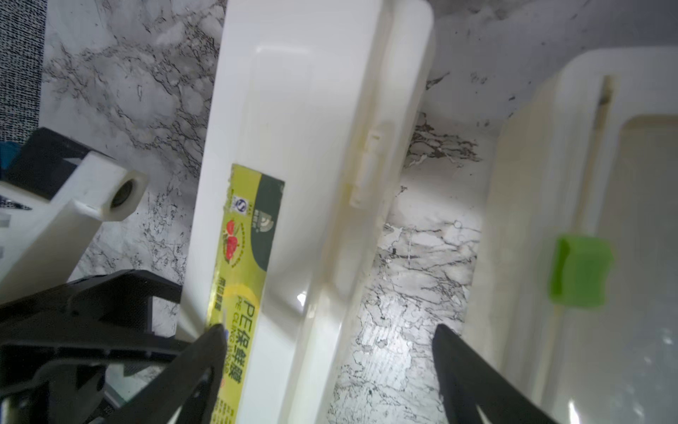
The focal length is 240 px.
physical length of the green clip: 2.2 cm
